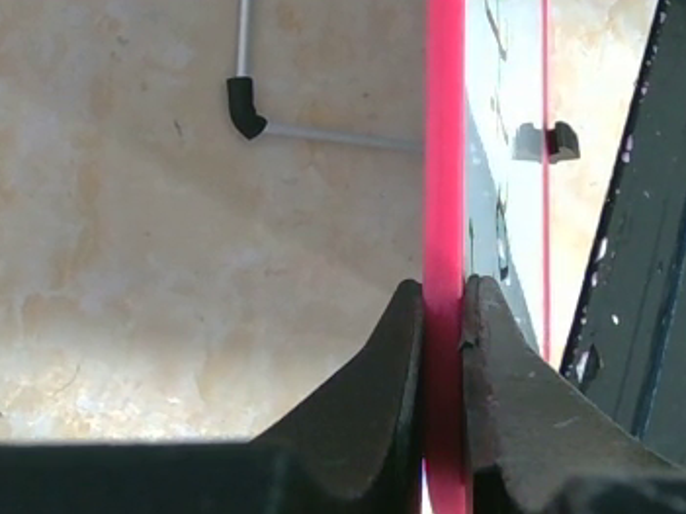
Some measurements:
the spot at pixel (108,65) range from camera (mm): 333
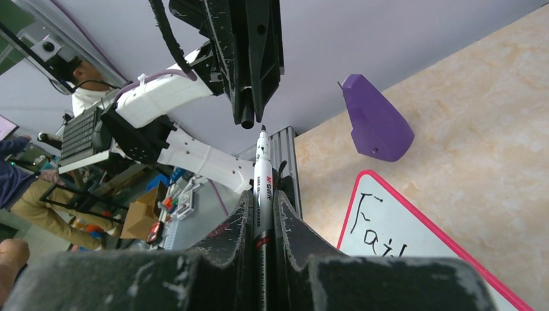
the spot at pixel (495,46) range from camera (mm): 624
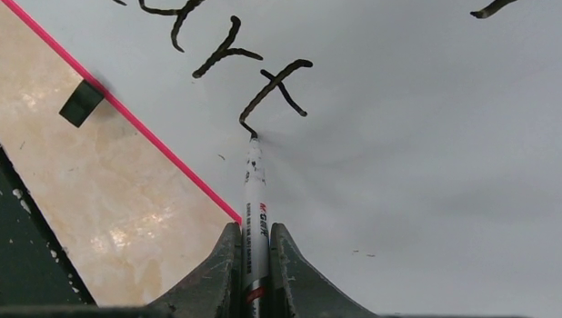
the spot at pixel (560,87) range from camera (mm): 115
